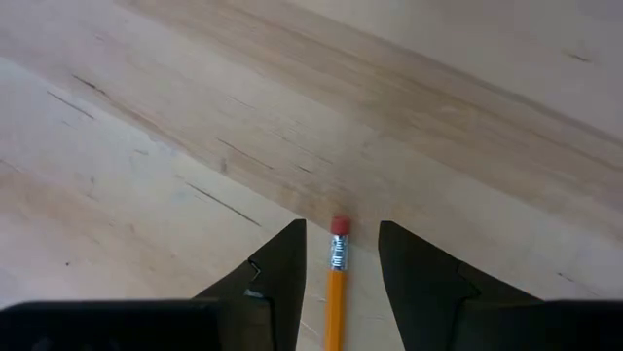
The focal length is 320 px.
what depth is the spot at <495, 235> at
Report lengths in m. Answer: 0.125 meters
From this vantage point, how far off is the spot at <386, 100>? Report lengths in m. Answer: 0.126 meters
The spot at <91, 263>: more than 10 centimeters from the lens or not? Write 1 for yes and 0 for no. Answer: 1
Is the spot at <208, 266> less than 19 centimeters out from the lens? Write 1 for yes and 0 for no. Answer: 1
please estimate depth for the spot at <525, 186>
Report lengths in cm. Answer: 12.2 centimeters
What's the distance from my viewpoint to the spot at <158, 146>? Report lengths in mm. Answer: 141 millimeters
